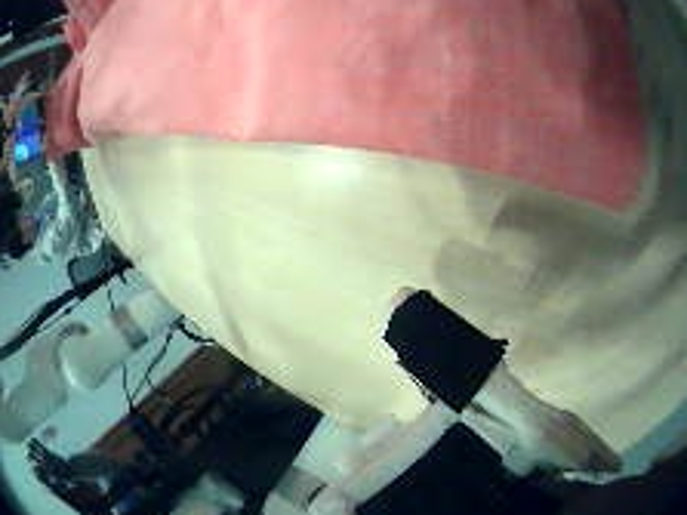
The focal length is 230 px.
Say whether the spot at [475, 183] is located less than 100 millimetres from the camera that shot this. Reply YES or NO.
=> YES
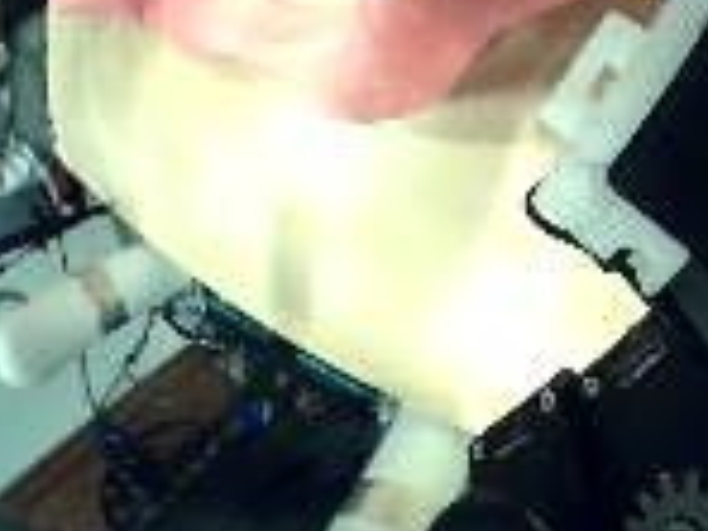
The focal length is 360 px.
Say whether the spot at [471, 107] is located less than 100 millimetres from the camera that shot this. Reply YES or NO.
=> NO
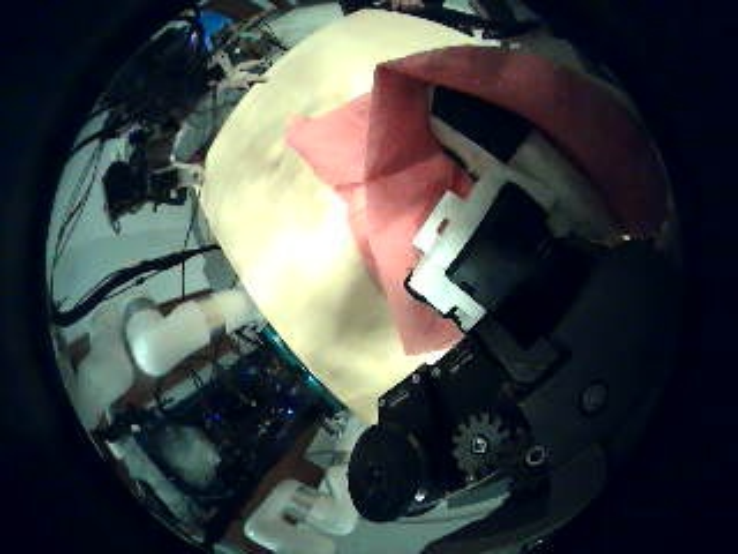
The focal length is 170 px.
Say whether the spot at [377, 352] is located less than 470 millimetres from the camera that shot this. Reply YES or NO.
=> YES
